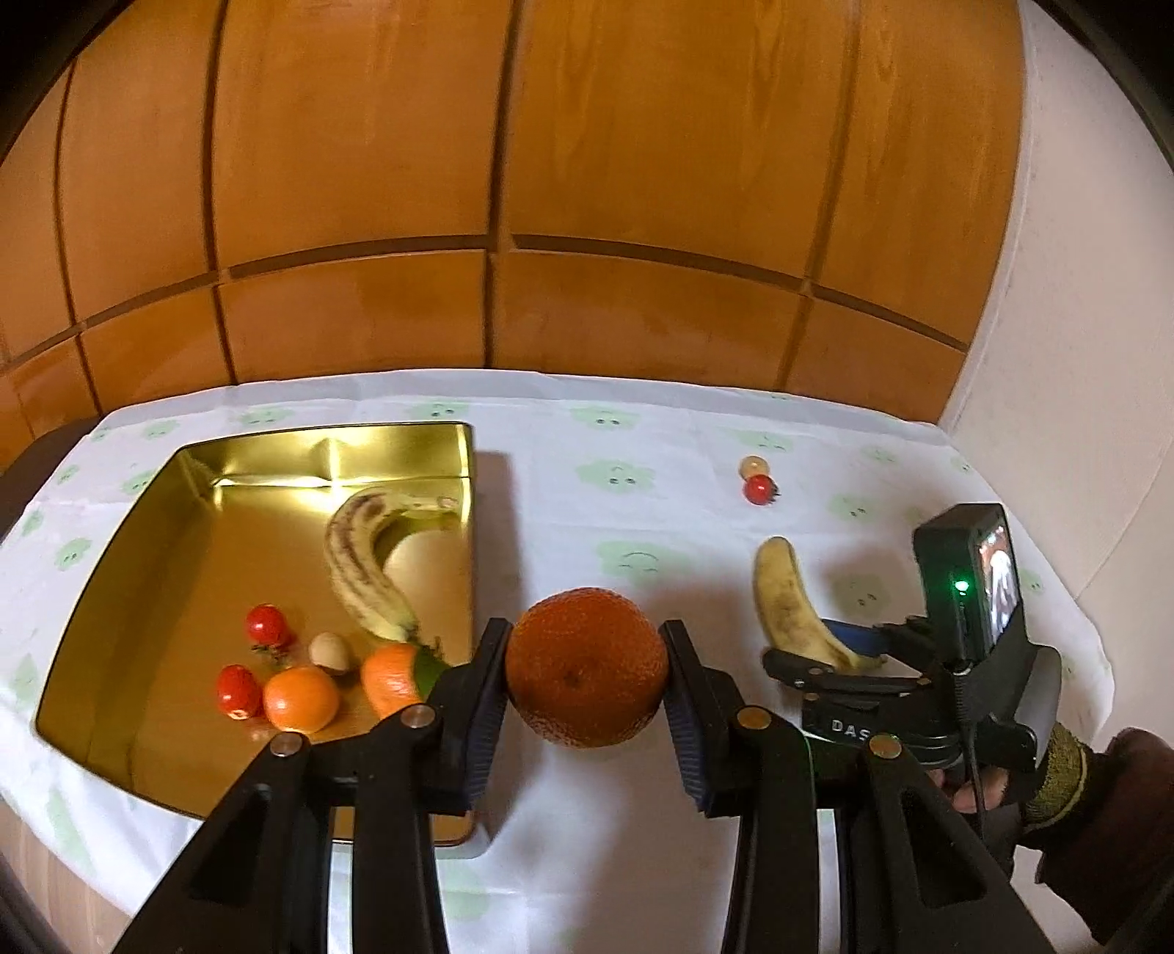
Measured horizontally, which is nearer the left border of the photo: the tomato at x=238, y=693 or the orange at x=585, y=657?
The tomato.
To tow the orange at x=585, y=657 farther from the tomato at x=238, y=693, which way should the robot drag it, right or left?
Right.
